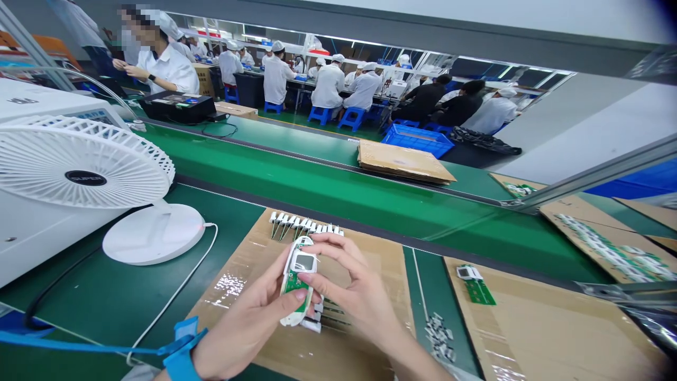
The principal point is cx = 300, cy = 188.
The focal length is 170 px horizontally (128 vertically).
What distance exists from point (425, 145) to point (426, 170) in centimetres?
136.4

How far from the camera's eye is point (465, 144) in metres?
1.598

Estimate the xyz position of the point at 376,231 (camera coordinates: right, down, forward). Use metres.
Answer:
(0.203, 0.152, 0.438)

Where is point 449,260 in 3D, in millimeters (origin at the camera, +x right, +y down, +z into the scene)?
(360, 230, 396)

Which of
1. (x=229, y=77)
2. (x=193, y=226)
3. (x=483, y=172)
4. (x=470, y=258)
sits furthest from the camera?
(x=229, y=77)

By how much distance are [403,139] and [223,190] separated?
186.1 cm

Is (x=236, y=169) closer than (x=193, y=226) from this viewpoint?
No

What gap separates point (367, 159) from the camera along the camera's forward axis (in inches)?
26.09

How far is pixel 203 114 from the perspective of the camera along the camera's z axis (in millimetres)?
865

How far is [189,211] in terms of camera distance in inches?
15.41

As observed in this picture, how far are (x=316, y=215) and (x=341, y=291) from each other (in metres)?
0.299

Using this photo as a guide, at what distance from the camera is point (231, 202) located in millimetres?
457

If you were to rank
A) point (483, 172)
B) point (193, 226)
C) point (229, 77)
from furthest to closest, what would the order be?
point (229, 77), point (483, 172), point (193, 226)

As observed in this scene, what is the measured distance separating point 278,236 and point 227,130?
0.781 meters

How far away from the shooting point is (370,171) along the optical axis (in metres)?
0.700

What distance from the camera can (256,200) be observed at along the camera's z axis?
471 mm

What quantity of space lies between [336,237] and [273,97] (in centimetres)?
401.0

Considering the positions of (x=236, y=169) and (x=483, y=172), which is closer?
(x=236, y=169)

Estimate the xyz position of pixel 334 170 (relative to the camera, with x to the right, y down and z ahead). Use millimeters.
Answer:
(140, -98, 670)

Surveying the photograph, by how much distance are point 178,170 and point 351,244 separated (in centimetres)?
61.6

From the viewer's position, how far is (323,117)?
316.5 centimetres

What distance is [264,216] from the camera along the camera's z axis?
0.422 m

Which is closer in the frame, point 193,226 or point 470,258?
point 193,226
